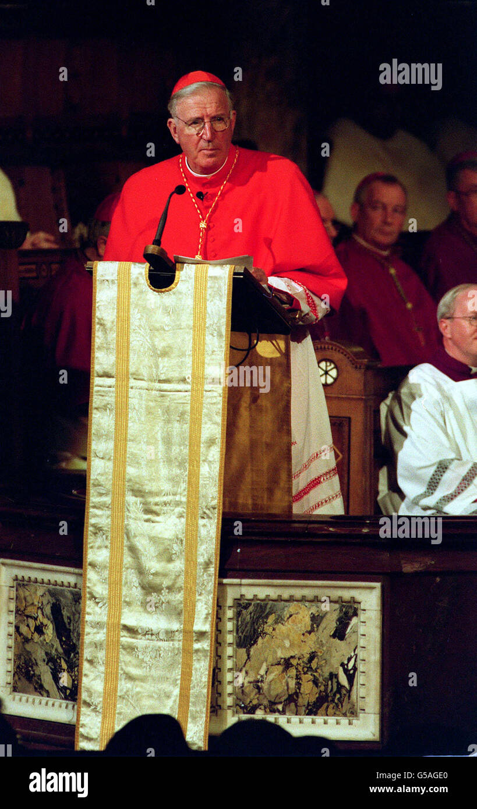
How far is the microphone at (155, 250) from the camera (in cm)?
603.1
